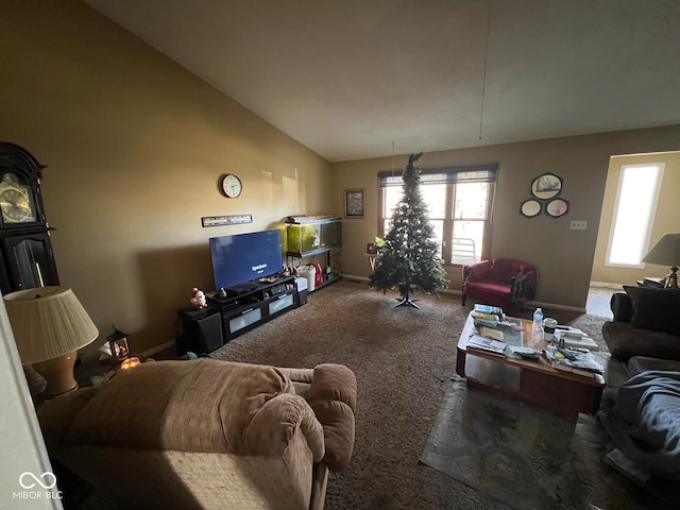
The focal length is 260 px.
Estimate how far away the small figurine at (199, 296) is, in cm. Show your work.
Opposite edges: (197, 287), (197, 309)
Actual size: about 22.5 cm
Size in pixels = 309 - 287 = 22 px
Distance = focal length * actual size / size in pixels = 260 * 22.5 / 22 = 265.9 cm
